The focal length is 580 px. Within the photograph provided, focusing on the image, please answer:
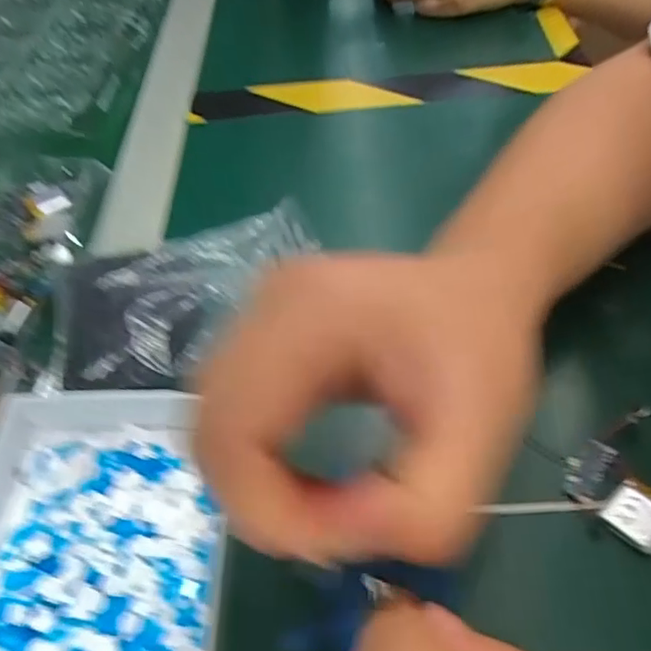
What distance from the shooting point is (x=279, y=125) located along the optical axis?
432 millimetres

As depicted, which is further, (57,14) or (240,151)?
(57,14)

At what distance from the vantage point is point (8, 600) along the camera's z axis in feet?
0.720

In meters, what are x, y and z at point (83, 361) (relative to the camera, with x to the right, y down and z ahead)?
(-0.112, 0.016, 0.269)

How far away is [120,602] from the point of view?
0.218 metres

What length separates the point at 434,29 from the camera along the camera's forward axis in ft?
1.581

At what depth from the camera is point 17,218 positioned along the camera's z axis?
0.364 meters

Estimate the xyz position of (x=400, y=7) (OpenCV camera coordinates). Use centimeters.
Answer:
(6.5, -27.2, 50.0)

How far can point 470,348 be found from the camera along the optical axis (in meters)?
0.149

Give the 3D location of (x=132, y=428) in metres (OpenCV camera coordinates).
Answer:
(-0.087, 0.046, 0.263)

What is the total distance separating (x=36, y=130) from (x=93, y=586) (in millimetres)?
345

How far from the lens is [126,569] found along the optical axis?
22.5 cm

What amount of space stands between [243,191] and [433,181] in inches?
6.32

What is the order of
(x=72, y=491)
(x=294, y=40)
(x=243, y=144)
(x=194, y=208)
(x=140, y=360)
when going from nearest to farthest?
1. (x=72, y=491)
2. (x=140, y=360)
3. (x=243, y=144)
4. (x=194, y=208)
5. (x=294, y=40)

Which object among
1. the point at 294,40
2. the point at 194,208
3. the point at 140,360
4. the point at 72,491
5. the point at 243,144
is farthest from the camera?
the point at 294,40

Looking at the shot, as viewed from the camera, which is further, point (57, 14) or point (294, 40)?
point (294, 40)

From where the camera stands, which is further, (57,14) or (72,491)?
(57,14)

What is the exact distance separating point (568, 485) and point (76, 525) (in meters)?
0.200

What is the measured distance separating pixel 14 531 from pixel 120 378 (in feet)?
0.242

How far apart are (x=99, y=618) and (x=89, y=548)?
0.088ft

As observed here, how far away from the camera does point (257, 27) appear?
617 millimetres

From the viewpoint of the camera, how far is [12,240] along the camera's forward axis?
1.165ft

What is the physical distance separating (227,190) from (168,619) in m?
0.358
